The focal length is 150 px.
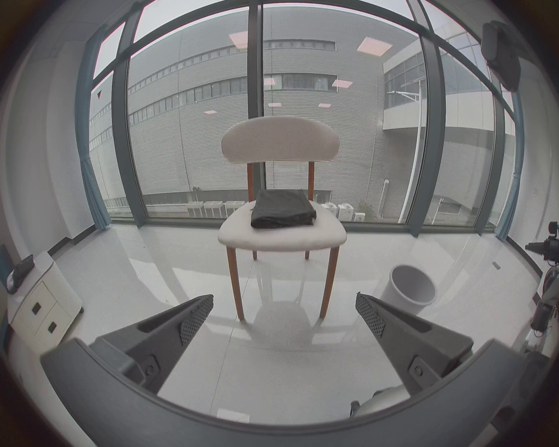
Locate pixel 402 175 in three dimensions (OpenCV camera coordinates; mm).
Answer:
(996, -382, 973)

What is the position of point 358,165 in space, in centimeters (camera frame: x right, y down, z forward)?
(57.6, -41.6, 97.3)

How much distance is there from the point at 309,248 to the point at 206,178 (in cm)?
99.5

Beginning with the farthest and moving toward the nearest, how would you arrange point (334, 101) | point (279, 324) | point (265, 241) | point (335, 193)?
1. point (335, 193)
2. point (334, 101)
3. point (279, 324)
4. point (265, 241)

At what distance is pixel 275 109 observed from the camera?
83.3 cm

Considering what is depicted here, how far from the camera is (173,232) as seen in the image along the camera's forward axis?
3.818 feet

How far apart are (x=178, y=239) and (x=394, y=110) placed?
191.2 centimetres

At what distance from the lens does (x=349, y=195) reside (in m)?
1.08

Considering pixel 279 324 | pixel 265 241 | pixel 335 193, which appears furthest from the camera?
pixel 335 193

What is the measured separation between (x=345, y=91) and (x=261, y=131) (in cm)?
78.4

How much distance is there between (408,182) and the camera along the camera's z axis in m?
0.99

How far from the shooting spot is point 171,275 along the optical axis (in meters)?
0.76

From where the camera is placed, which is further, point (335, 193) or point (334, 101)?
point (335, 193)

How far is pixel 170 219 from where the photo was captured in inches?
48.18

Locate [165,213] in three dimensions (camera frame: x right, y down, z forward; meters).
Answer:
(-1.046, -0.088, 1.204)

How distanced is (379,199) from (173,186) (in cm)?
169.9

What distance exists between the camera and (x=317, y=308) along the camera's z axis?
0.63 meters

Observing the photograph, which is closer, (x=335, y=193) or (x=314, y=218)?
(x=314, y=218)

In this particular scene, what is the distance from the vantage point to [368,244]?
1060 mm

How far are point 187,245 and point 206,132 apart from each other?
2.706ft

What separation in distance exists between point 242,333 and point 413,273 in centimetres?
75.2

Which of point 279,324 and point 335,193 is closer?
point 279,324

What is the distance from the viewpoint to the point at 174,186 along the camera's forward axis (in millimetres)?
1098
